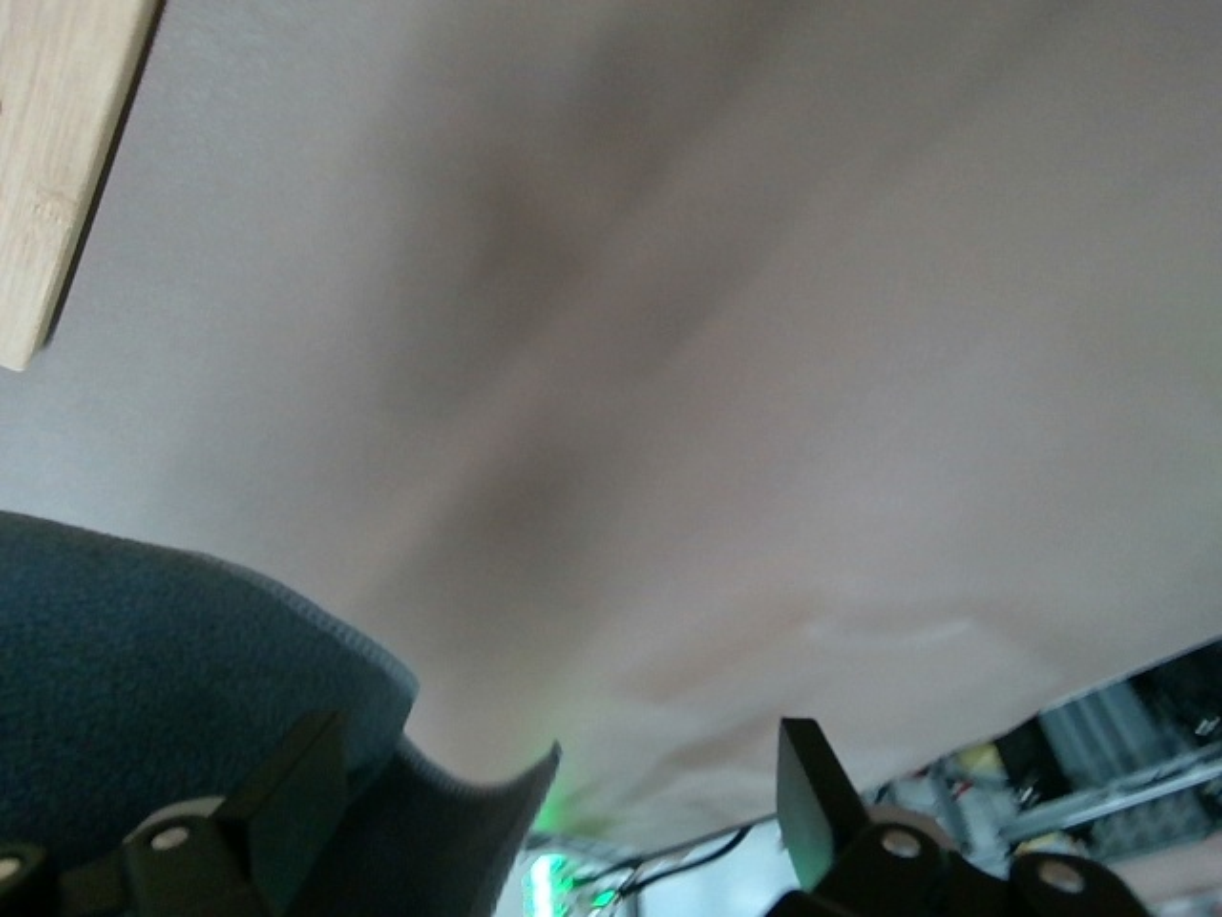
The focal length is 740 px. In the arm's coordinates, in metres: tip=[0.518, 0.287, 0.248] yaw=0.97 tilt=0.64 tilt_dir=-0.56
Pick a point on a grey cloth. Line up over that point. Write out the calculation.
Grey cloth: pixel (151, 671)
Where the gripper would land: (567, 219)
Offset right in the picture ≈ -0.087 m
Offset up in the picture ≈ 0.018 m, ignoring height (the point only appears below the landing spot because of the viewpoint)
Picture right, in the arm's axes = (cos(yaw), sin(yaw)) = (cos(0.97), sin(0.97)) = (0.565, 0.825)
Picture up, in the arm's axes = (-sin(yaw), cos(yaw)) = (-0.825, 0.565)
Move = offset right × picture right + offset up × picture up = -0.087 × (0.565, 0.825) + 0.018 × (-0.825, 0.565) = (-0.064, -0.062) m
Goal = tip + move = (0.518, 0.287) + (-0.064, -0.062) = (0.454, 0.225) m
Distance to move = √((-0.064)² + (-0.062)²) = 0.089 m
Lined up to begin with (within 0.02 m)? 0.089 ≥ 0.02, so no
